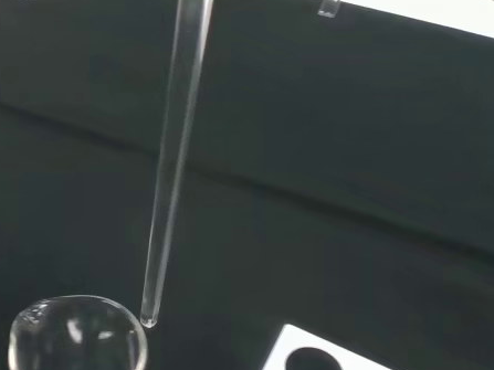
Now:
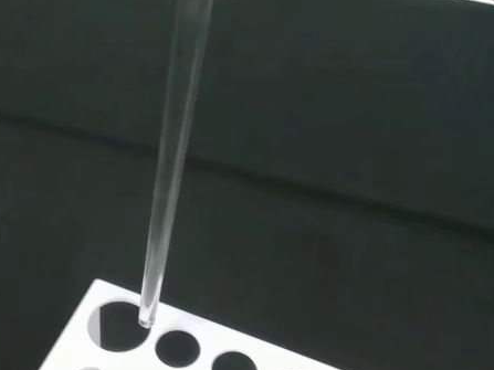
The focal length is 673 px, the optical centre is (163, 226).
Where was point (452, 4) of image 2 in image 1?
out of view
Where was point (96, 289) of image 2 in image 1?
[287, 334]
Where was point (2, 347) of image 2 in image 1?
out of view
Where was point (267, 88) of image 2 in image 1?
[405, 141]
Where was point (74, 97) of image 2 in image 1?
[219, 140]
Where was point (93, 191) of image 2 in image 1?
[244, 233]
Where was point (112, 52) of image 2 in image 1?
[251, 98]
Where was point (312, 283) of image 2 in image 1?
[465, 339]
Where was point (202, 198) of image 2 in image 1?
[350, 246]
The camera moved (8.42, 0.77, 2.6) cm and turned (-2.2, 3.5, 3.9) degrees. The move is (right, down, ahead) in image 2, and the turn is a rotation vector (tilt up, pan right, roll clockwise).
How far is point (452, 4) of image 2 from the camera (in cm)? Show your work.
Match in image 1: out of view, so can't triangulate
Depth: about 72.0 cm
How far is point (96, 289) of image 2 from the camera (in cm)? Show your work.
Match in image 1: (287, 334)
Lens distortion: small
Without the rotation = (287, 334) rotated by (2.2, -3.5, -3.9) degrees = (250, 300)
Parallax in x = 250 - 96 = 154 px
Pixels from centre = 250 - 163 = 87 px
Depth = (focal length * move right - pixels from centre * move ahead) / parallax = (673 * 8.42 - 87 * 2.6) / 154 = (5666.66 - 226.2) / 154 = 5440.46 / 154 = 35.3 cm
